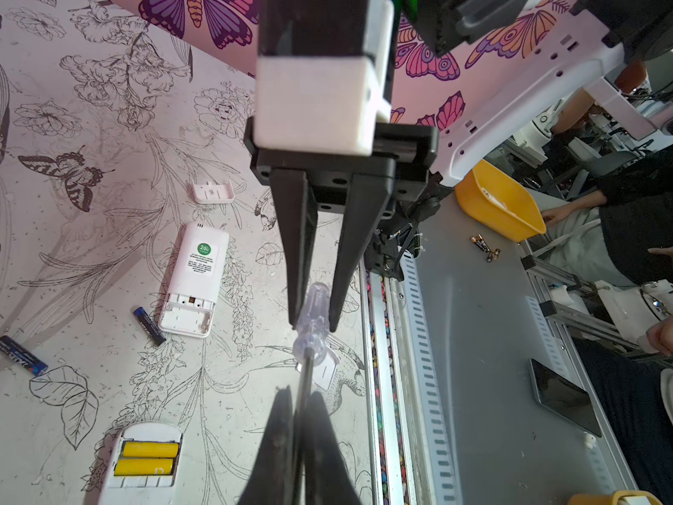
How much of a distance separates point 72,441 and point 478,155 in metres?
0.514

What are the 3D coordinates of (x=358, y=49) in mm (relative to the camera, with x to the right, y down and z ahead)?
(5, -45, 67)

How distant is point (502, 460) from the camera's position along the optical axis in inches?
17.98

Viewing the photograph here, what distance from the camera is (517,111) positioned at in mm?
359

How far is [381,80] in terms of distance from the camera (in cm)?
7.4

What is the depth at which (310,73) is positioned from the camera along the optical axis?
0.070 m

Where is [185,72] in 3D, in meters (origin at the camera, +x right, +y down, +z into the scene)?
(-0.267, -0.297, 0.461)

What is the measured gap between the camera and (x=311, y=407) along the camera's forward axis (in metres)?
0.083

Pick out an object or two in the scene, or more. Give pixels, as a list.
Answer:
- screwdriver [313, 314]

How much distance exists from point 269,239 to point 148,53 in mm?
371

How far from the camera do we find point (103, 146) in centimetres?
32.4

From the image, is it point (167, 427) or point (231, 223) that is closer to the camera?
point (167, 427)

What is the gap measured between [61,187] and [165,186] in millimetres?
109

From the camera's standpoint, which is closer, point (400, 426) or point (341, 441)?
point (341, 441)

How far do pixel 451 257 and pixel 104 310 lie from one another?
1.972 feet

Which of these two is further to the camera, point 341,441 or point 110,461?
point 341,441

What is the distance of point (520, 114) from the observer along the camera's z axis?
1.183 feet

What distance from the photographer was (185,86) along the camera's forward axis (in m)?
0.446
